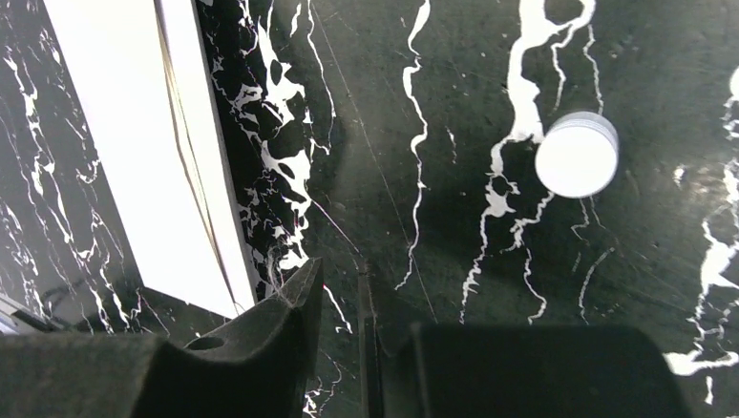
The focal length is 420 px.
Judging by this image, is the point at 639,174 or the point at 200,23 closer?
the point at 639,174

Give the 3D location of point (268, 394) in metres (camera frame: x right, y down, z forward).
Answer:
(-0.017, 0.031, 0.068)

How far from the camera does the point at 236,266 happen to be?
233 millimetres

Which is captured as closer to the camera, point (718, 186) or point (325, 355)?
point (718, 186)

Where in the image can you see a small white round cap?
(577, 155)

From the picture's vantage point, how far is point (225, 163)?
20.6cm

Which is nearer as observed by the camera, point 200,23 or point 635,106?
point 635,106

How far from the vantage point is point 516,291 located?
0.159 meters

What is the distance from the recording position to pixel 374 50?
148 millimetres

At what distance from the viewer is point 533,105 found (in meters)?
0.131

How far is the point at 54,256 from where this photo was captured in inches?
14.21

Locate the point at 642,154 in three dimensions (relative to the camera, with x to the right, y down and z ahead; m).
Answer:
(0.080, -0.016, 0.122)

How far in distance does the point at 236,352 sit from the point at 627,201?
12.3 cm

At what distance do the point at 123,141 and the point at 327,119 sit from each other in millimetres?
142

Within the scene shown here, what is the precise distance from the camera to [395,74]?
0.148 metres

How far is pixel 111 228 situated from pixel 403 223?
0.765 feet

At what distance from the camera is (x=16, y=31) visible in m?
0.247

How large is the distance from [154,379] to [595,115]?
0.129 metres
